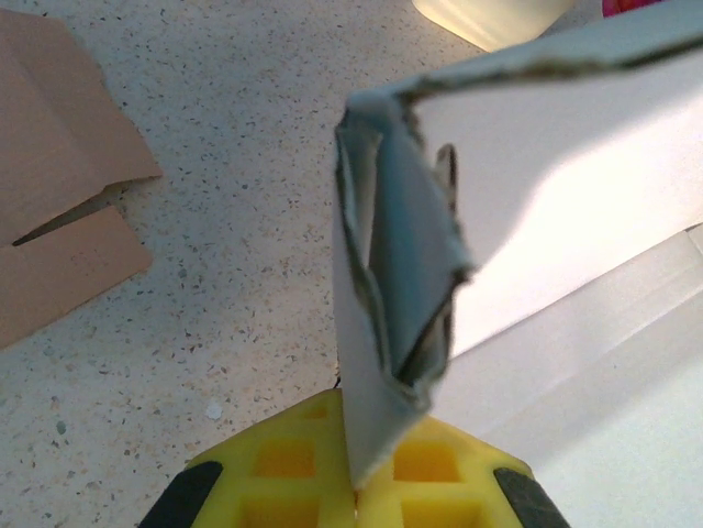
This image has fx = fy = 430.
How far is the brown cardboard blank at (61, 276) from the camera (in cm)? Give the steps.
True size ≈ 3.5 cm
Opposite edges: (40, 238), (77, 305)
Apparent size = √((77 - 40)² + (305 - 238)²) = 77 px
Depth = focal length × true size / apparent size = 430 × 3.5 / 77 = 19.5 cm
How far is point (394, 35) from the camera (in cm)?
33.8
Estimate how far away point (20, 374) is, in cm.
18.4
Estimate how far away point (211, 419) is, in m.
0.21
